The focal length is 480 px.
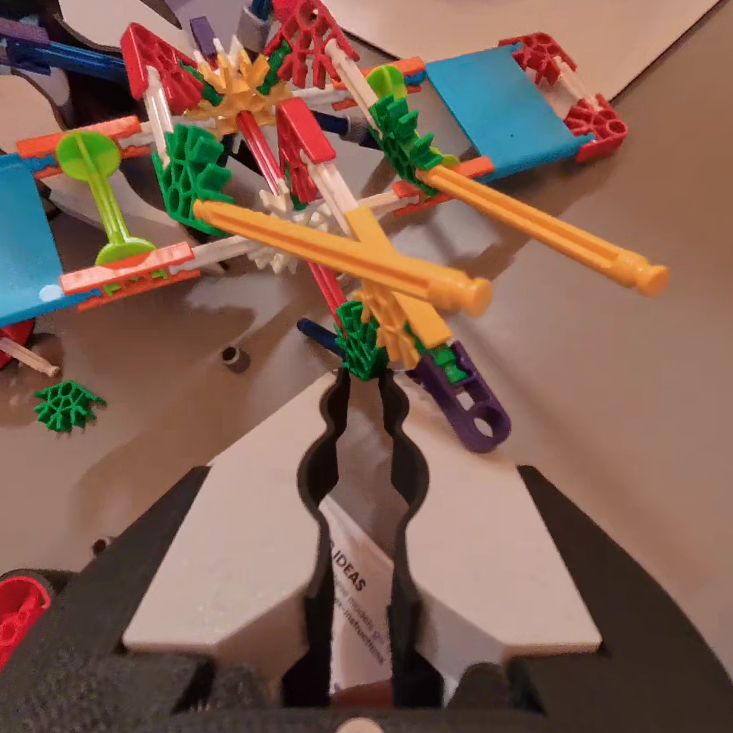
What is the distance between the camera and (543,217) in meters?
0.115

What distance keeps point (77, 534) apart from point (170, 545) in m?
0.153

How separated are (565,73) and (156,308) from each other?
204 millimetres

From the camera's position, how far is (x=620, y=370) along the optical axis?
0.533ft

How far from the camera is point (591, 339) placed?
17.0 cm

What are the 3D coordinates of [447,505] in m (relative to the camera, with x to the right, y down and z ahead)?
(0.014, 0.025, 0.083)

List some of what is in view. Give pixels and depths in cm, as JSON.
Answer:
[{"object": "bench", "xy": [720, 343], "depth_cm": 15.7}, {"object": "green connector", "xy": [359, 343], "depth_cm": 12.9}]

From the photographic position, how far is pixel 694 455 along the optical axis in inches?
5.70

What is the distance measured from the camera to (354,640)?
0.132 m

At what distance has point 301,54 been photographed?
0.538 ft

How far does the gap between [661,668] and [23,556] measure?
0.763 ft

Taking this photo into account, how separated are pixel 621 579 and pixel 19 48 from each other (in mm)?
210

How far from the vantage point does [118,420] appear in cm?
21.1

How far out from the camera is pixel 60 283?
139 millimetres

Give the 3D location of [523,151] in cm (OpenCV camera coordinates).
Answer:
(5.6, -7.5, 18.2)
